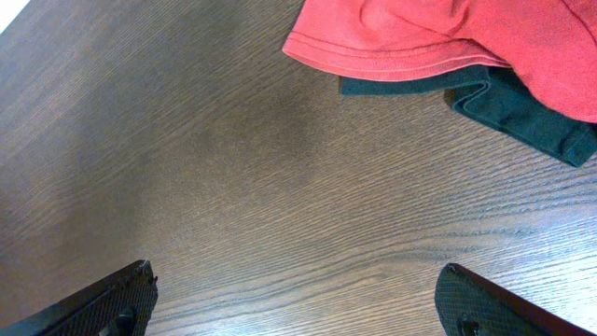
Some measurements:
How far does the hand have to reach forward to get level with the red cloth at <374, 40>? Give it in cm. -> 15.8 centimetres
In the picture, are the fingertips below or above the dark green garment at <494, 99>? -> below
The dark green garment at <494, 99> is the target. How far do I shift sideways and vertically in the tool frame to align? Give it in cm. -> right by 12.3 centimetres / up by 3.2 centimetres
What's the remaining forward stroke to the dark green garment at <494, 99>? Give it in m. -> 0.117 metres
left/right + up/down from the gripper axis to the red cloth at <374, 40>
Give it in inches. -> right by 2.1 inches / up by 2.5 inches
